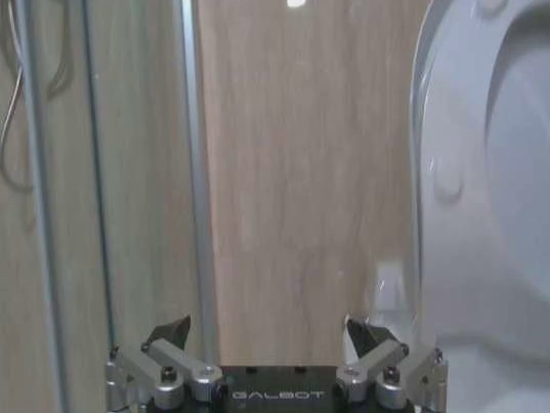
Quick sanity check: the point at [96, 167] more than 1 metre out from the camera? Nope.
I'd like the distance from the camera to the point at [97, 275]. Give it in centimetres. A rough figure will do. 41 centimetres.
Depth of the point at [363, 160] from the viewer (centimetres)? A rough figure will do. 76 centimetres.
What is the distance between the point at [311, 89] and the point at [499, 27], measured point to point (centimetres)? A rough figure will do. 37 centimetres.
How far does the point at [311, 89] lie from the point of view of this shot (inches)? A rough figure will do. 30 inches.
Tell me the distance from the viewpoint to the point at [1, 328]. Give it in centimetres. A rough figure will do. 84 centimetres.
